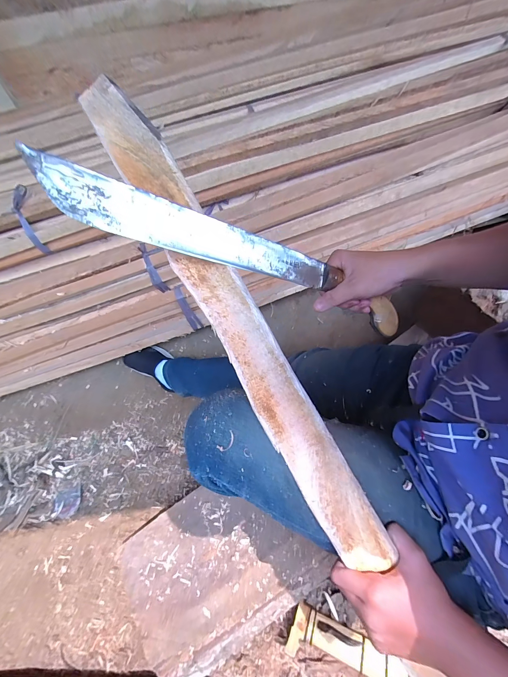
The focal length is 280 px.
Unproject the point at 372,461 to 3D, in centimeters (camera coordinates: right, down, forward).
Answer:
(14.3, 15.0, 34.3)

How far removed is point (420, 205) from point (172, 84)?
0.71 metres

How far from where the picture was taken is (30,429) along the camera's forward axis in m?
0.97

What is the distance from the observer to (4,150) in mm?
717

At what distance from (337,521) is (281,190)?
2.437 ft

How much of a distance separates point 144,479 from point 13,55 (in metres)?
1.25

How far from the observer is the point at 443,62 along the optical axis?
665mm

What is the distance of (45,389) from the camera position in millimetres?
943

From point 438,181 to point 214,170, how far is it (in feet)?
1.80

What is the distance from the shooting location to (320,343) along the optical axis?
3.149ft

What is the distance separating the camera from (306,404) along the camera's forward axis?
0.31 meters

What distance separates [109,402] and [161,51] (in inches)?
41.66

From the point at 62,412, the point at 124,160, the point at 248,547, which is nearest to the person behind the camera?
the point at 124,160

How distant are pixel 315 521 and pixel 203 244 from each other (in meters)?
0.32

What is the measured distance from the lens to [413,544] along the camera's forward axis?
0.31m

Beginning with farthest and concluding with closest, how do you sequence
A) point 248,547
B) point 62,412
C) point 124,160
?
point 62,412 → point 248,547 → point 124,160

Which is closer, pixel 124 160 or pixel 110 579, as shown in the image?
pixel 124 160

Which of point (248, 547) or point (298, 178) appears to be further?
point (298, 178)

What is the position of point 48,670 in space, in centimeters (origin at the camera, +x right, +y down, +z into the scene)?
(-49.1, 79.3, 67.4)

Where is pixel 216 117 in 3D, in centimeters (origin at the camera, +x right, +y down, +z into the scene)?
(-9.7, -57.8, 73.9)

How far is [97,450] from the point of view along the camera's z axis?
0.96m

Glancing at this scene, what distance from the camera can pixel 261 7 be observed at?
748 mm

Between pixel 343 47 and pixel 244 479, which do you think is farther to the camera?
pixel 343 47
